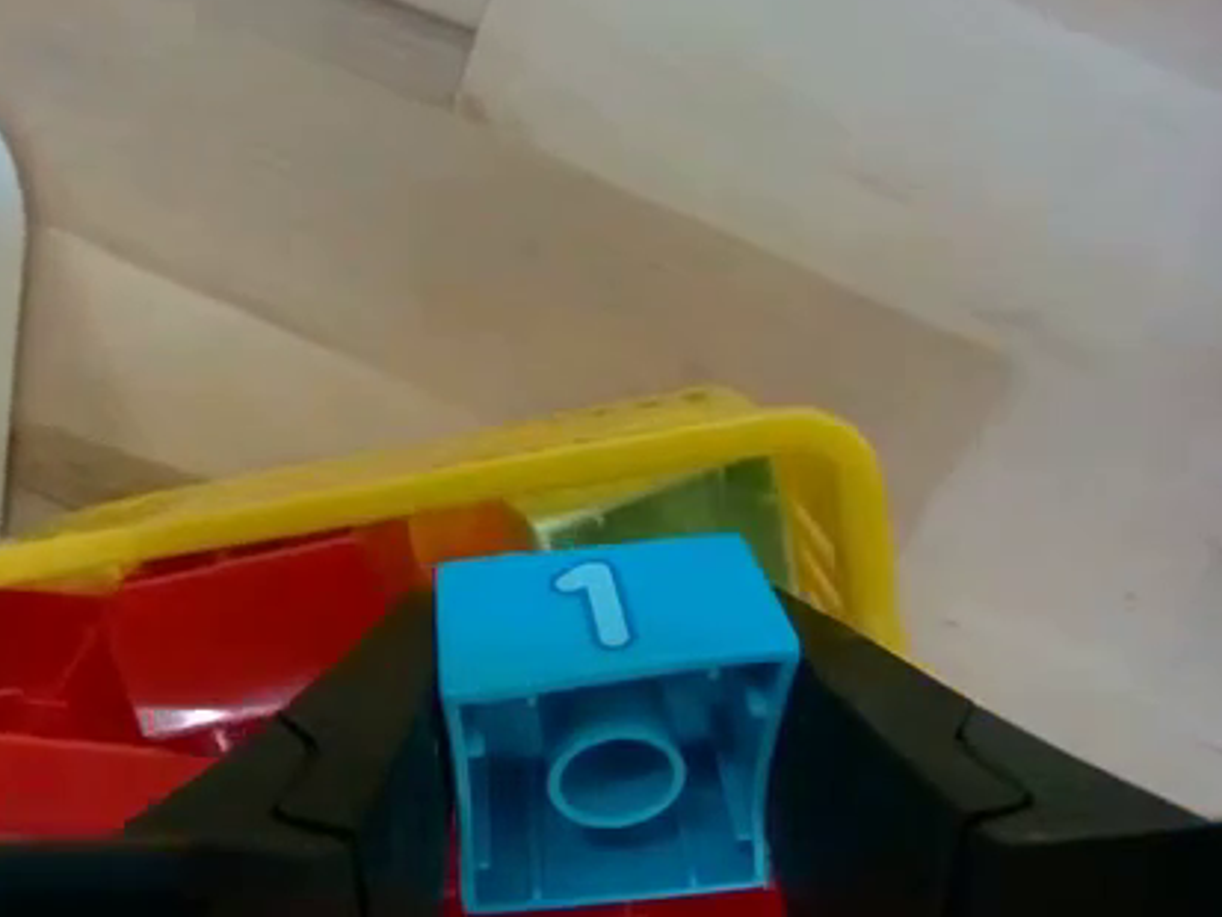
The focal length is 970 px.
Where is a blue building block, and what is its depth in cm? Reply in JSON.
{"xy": [622, 652], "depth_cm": 8.6}
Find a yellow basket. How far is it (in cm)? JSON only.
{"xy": [655, 439], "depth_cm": 10.4}
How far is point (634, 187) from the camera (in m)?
0.149
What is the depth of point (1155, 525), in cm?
15.4
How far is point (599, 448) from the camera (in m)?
0.106
